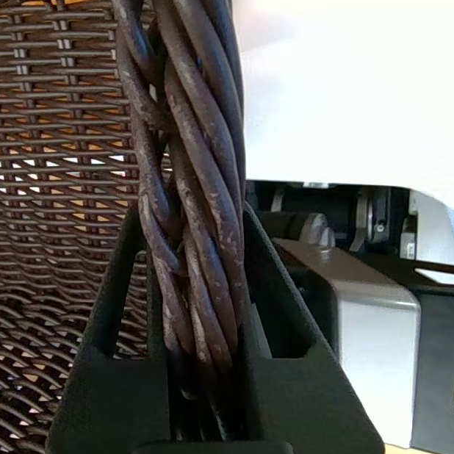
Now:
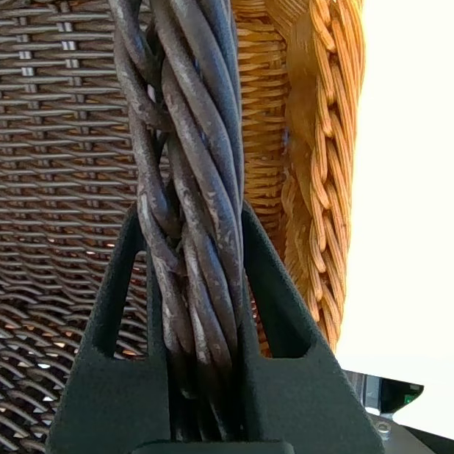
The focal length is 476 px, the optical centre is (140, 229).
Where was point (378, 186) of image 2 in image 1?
[295, 19]
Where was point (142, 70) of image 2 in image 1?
on the gripper
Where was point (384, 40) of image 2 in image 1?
out of view
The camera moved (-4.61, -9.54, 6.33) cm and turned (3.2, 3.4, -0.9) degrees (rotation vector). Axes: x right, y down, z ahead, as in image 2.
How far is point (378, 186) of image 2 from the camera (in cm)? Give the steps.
In image 1: (295, 19)
Lens distortion: small
Without the rotation = (295, 19) rotated by (-3.2, -3.4, 0.9) degrees = (264, 55)
Parallax in y = 55 - 186 = -131 px
Pixels from centre = 55 - 229 = -174 px
Depth = (focal length · move down - pixels from centre · move ahead) / parallax = (476 · (-9.54) - (-174) · 6.33) / (-131) = (-4541.04 - (-1101.42)) / (-131) = -3439.62 / (-131) = 26.3 cm
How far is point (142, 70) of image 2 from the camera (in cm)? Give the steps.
In image 1: it moves with the camera, so can't triangulate
Estimated depth ≈ 8.2 cm
